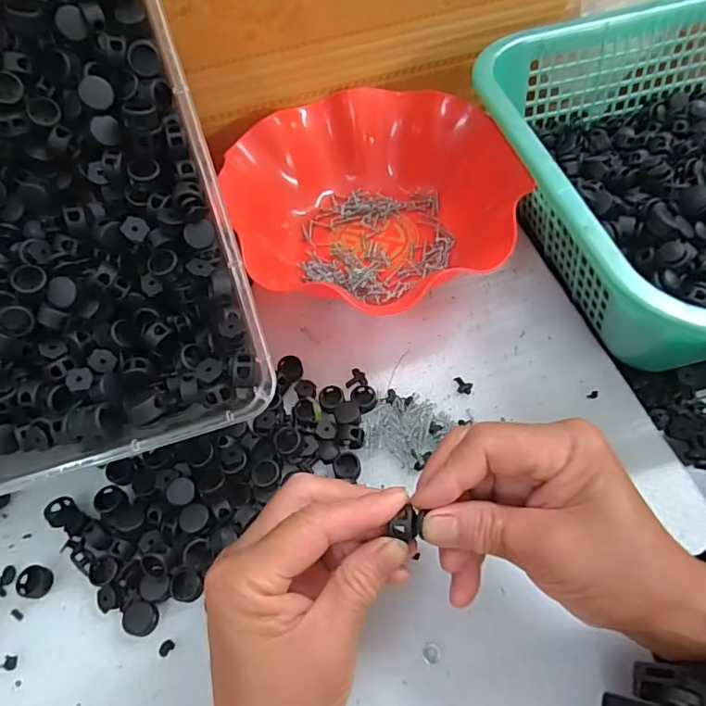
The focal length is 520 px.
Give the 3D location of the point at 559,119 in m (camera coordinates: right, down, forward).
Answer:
(0.179, -0.202, 0.450)

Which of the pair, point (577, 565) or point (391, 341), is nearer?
point (577, 565)

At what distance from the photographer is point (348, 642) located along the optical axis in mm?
200

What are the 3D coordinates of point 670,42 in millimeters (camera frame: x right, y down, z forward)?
(261, -256, 427)

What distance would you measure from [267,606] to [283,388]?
169 millimetres

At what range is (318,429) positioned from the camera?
329mm

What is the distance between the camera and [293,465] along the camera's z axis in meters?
0.32

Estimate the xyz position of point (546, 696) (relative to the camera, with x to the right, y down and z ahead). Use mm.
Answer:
(94, 167, 253)

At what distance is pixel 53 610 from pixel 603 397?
35.2 centimetres

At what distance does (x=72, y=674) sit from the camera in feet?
0.90

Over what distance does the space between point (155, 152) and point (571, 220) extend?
0.23 m

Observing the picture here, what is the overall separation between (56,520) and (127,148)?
0.725 ft

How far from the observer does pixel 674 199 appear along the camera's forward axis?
326 millimetres

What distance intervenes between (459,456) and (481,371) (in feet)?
0.46

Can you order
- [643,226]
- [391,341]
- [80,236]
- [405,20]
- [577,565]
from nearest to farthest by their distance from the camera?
1. [577,565]
2. [80,236]
3. [643,226]
4. [391,341]
5. [405,20]

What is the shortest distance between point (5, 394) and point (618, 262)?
331mm

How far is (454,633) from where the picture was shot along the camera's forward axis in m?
0.27

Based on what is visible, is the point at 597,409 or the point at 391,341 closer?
the point at 597,409

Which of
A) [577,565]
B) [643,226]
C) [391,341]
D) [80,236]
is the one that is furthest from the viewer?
[391,341]

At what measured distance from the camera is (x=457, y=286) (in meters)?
0.39

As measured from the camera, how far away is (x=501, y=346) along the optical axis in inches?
14.21

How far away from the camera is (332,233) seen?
43.2 centimetres

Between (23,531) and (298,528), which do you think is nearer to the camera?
(298,528)
